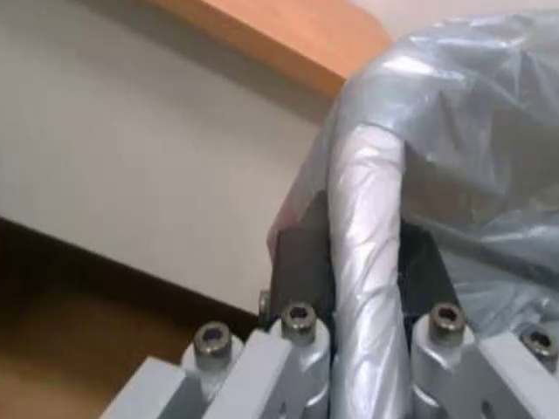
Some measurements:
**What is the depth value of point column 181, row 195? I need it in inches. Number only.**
11.3

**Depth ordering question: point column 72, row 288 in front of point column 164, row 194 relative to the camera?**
no

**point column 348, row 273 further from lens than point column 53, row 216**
no

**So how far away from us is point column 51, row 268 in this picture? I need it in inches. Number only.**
22.6

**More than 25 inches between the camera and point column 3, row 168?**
no

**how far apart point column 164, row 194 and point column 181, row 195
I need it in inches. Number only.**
0.4

